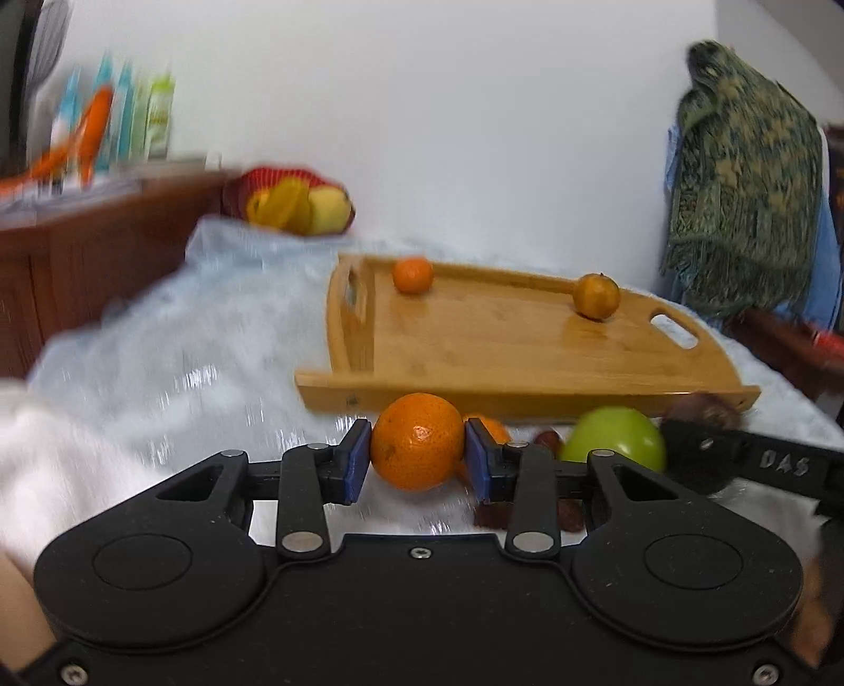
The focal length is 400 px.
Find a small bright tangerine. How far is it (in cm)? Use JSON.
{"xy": [417, 437], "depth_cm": 13.7}
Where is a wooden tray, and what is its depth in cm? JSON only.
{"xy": [502, 344], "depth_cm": 31.2}
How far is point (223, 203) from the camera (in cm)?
52.1
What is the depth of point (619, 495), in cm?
7.1
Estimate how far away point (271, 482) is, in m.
0.093
